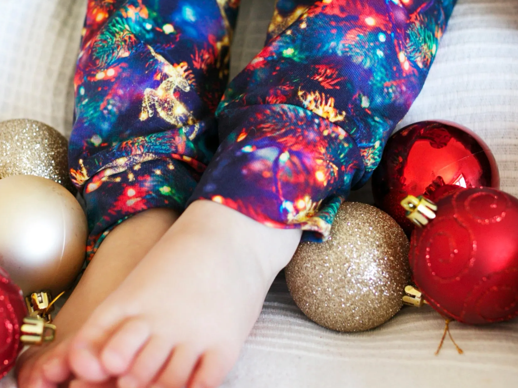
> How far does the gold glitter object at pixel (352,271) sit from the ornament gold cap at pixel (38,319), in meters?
About 0.139 m, straight-line.
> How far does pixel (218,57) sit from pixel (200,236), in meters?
About 0.152 m, straight-line.
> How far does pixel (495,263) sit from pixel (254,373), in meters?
About 0.112 m, straight-line.
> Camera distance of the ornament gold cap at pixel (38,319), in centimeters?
Close to 49.7 cm.
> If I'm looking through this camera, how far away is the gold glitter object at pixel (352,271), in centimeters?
About 52.8 cm from the camera.
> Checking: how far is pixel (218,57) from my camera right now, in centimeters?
It's about 63.0 cm away.
